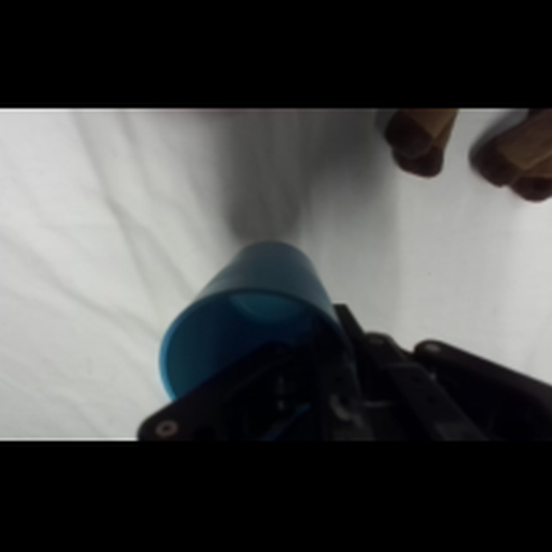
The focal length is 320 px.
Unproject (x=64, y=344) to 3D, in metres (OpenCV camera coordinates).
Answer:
(-0.199, 0.065, 0.302)

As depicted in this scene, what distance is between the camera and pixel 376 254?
0.271 m

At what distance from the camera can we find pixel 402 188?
24.8cm

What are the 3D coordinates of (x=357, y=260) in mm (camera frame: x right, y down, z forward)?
(70, -14, 273)

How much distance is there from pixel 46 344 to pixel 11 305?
0.152 feet

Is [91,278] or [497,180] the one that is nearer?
[497,180]

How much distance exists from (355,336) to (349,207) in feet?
0.514

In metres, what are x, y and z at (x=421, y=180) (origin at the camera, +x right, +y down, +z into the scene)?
(0.112, -0.073, 0.246)

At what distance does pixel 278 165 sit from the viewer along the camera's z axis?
238 millimetres

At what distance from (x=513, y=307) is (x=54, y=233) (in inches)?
16.02

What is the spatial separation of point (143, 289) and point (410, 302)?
9.42 inches

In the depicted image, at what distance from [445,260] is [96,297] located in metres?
0.305

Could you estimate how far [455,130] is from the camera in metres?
0.230

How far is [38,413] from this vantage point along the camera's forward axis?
1.113 ft

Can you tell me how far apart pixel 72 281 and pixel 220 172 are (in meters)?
0.159

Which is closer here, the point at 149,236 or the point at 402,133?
the point at 402,133

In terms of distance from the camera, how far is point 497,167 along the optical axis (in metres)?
0.222

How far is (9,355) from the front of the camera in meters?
0.305

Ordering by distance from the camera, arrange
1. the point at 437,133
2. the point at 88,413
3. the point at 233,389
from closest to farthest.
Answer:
1. the point at 233,389
2. the point at 437,133
3. the point at 88,413

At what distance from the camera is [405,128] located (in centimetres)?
19.9

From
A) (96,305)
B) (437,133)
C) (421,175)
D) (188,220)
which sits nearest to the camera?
(437,133)

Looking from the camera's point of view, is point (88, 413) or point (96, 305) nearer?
point (96, 305)

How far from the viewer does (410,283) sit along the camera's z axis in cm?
28.4
